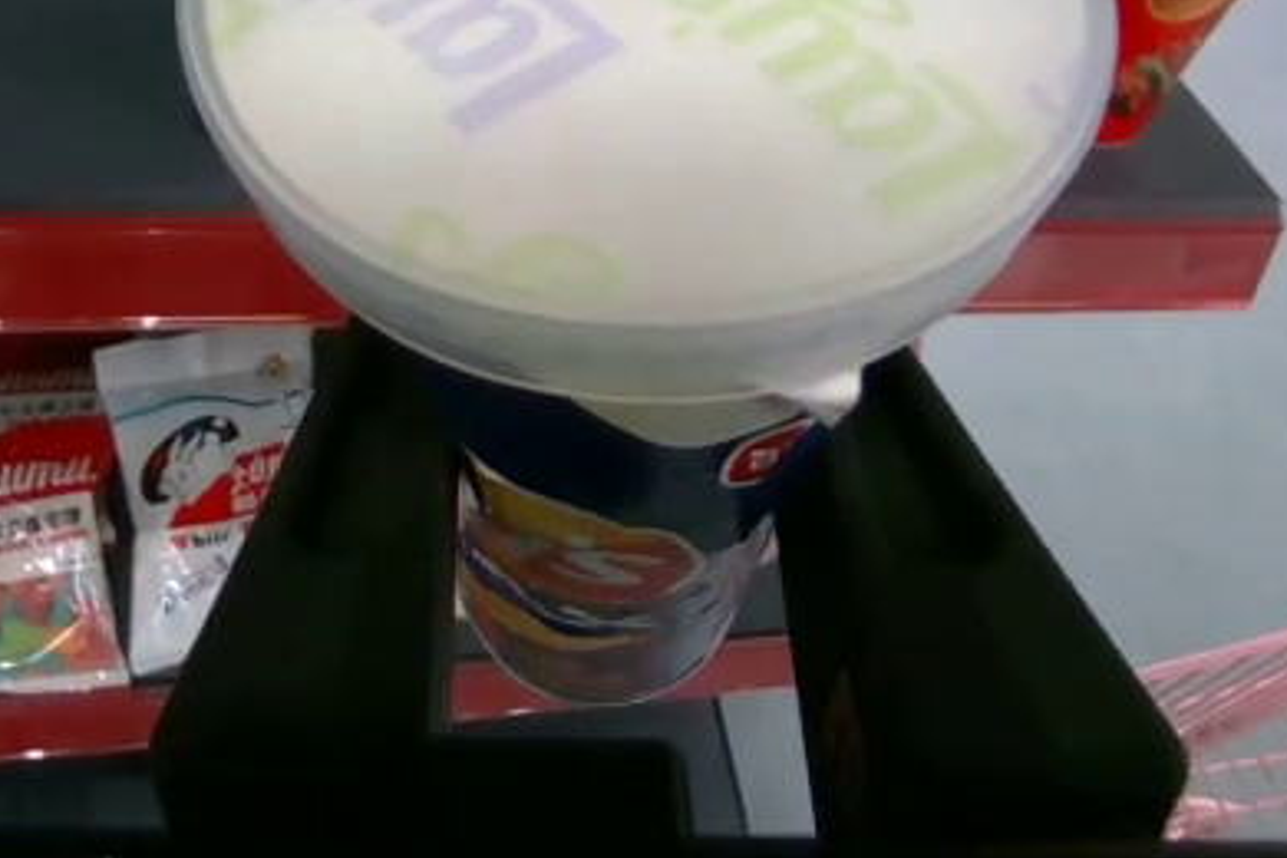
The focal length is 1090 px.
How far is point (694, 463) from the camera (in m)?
0.083
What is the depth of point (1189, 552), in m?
1.439
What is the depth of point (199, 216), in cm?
35.5
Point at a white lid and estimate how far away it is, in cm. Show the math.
Pixel: (645, 21)
Endpoints: (183, 36), (1113, 36)
Apparent size = 1113 - 183 = 930 px
Actual size ≈ 6.3 cm
Distance = focal length × actual size / apparent size = 1090 × 6.3 / 930 = 7.4 cm
